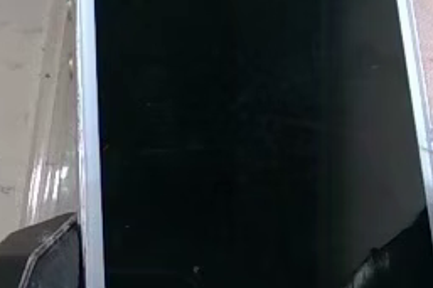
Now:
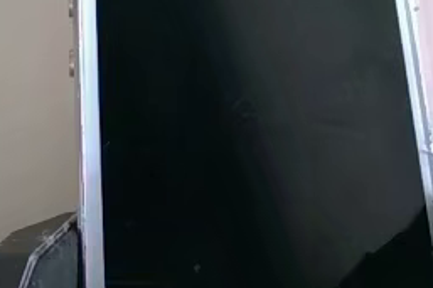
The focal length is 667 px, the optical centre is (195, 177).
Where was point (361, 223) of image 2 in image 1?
moved
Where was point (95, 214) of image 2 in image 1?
moved
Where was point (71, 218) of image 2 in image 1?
on the gripper
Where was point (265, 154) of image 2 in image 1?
moved
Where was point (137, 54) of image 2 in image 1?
moved
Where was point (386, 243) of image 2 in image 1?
moved
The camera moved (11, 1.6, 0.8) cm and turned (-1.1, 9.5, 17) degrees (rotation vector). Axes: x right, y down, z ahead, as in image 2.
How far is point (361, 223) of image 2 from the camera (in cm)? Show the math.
In image 1: it moved, so can't triangulate
Depth ≈ 9.9 cm
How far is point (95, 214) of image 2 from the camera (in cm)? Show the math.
In image 1: it moved, so can't triangulate
Depth ≈ 9.4 cm
